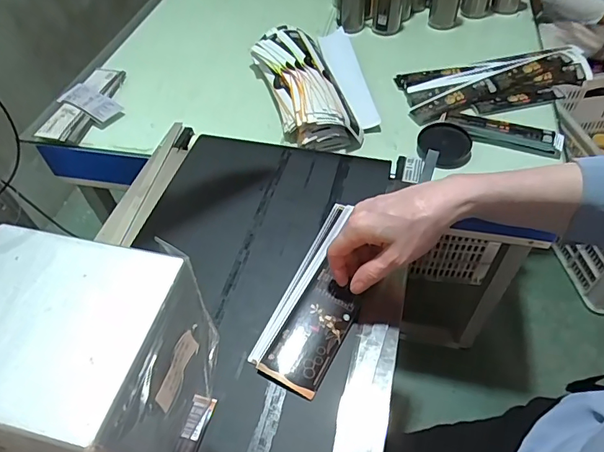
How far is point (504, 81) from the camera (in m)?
0.890
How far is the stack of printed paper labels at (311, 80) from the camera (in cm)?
88.6
